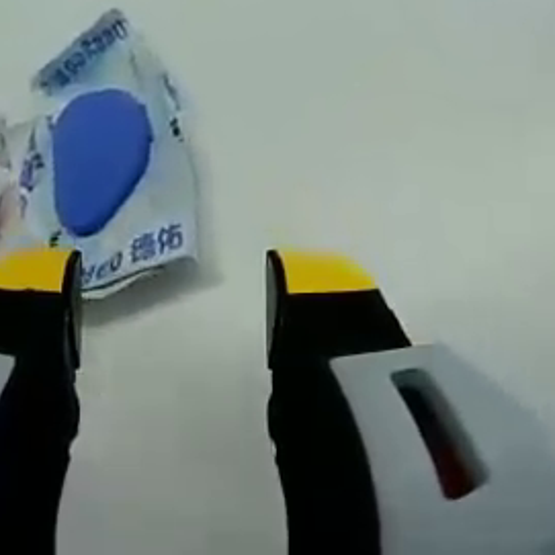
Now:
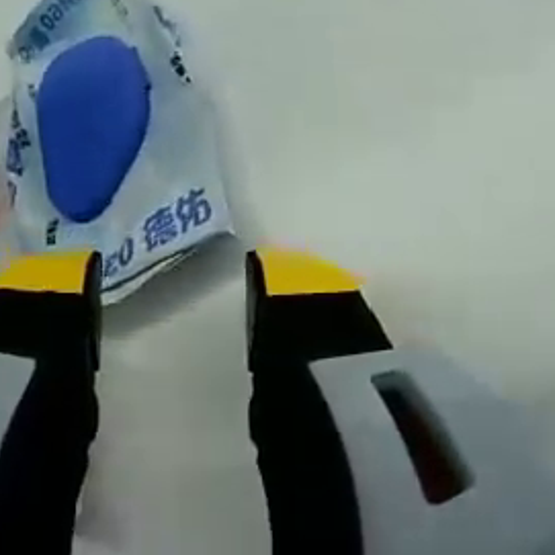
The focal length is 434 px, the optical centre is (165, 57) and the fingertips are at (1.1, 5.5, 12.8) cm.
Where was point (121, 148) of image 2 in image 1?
[122, 183]
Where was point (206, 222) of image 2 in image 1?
[178, 248]
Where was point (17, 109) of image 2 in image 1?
[34, 135]
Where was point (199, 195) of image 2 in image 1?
[176, 228]
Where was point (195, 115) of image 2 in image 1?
[183, 168]
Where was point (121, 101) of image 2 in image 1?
[126, 146]
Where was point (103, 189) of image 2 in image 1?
[102, 212]
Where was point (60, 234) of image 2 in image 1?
[62, 243]
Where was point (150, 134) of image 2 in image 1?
[146, 176]
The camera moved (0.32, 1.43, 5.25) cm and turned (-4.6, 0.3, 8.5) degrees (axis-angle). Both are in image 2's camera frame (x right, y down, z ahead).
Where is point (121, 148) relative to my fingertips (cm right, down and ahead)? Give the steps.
Match in image 1: (122, 183)
Lens distortion: small
Corrected for the turn = (122, 183) rotated by (4.6, -0.3, -8.5) degrees = (137, 151)
Shift in x = 137 - 121 = 16 px
Pixels from centre = 137 - 165 = -28 px
Depth = (focal length * move right - pixels from centre * move ahead) / shift = (434 * 0.32 - (-28) * 5.25) / 16 = (138.88 - (-147)) / 16 = 285.88 / 16 = 17.9 cm
Right of the camera = (x - centre x) * depth / focal length = (121 - 165) * 17.9 / 434 = -1.8 cm
Down from the camera = (y - centre y) * depth / focal length = (148 - 57) * 17.9 / 434 = 3.8 cm
Offset = (right, down, depth) - fingertips = (-1.8, 3.8, 17.9) - (1.1, 5.5, 12.8) = (-2.9, -1.7, 5.1) cm
If I closed now, would that point be between the fingertips? no
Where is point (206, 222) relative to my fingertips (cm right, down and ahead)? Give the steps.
Match in image 1: (178, 248)
Lens distortion: too large to triangulate
Estimated depth ~ 13.1 cm
Right of the camera ~ 1.3 cm
Down from the camera ~ 5.3 cm
Offset = (right, down, depth) - fingertips = (1.3, 5.3, 13.1) - (1.1, 5.5, 12.8) = (0.2, -0.2, 0.3) cm
If I closed now, would that point be between the fingertips? yes
